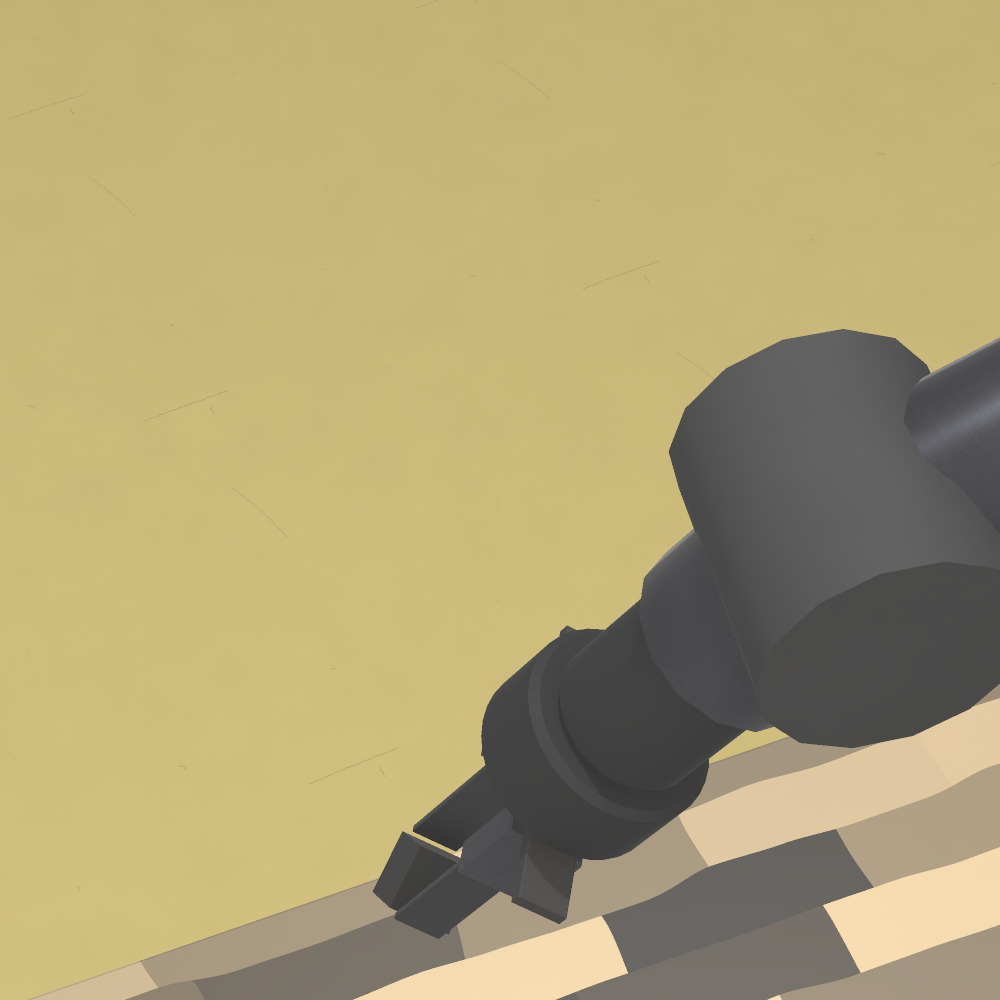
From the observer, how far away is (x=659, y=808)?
3.524ft

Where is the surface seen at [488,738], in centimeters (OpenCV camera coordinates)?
(-0.4, 8.5, 109.1)

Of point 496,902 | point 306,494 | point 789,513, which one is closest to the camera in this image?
point 789,513

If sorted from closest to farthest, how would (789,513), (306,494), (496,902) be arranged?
(789,513)
(496,902)
(306,494)

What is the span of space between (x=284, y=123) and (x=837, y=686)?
6.150 feet

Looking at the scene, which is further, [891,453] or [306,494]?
[306,494]

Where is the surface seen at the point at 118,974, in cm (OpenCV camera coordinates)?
(-17.1, 21.3, 137.9)

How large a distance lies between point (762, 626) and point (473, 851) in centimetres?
21.0

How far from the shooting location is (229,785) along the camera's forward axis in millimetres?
2305

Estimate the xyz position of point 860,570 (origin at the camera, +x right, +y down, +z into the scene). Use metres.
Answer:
(0.109, 0.021, 0.928)

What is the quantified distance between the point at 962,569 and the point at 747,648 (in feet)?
0.238

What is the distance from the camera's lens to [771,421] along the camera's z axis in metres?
0.971

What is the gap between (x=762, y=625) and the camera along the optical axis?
0.946 metres

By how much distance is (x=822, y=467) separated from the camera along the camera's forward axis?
3.128 ft

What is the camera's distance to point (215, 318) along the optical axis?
2.615 meters

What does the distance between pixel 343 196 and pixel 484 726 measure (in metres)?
1.656

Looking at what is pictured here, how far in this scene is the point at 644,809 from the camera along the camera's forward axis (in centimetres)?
107.0

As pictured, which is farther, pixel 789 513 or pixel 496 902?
pixel 496 902

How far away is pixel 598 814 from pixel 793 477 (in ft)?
0.558

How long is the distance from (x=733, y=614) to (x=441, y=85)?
74.23 inches

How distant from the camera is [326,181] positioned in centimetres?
272.2

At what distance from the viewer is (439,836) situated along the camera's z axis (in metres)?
1.196
